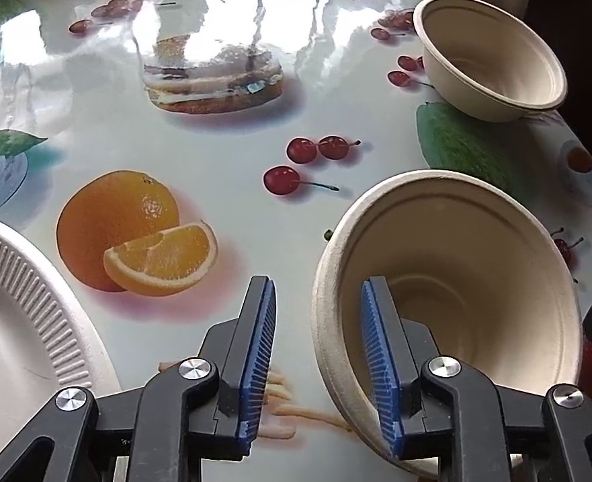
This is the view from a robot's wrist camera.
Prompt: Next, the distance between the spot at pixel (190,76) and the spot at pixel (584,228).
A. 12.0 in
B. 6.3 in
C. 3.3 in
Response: A

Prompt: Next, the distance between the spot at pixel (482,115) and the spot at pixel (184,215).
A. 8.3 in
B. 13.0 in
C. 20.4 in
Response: A

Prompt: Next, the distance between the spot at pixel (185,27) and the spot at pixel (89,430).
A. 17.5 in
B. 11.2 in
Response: B

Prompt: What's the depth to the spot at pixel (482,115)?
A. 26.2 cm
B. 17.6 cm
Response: A

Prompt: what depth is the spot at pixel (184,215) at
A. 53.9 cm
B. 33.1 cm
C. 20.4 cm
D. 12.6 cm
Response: C

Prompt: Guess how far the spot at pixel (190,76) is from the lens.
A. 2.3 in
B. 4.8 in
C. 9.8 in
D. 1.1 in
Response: C

